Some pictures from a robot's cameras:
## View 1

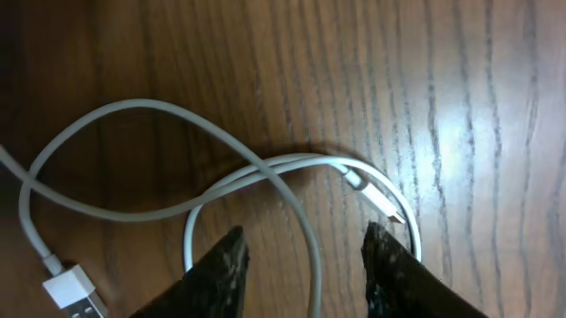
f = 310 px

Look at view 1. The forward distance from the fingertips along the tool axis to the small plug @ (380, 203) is 3.5 centimeters.
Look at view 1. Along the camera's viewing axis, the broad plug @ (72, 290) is 12.7 centimeters out.
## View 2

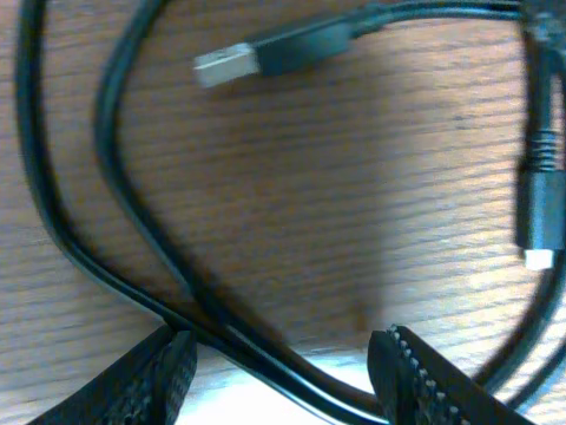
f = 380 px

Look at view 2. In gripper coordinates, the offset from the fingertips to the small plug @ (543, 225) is 7.1 centimeters to the right, 2.4 centimeters up and 2.1 centimeters forward.
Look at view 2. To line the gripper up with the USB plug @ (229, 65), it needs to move 1.2 centimeters to the left.
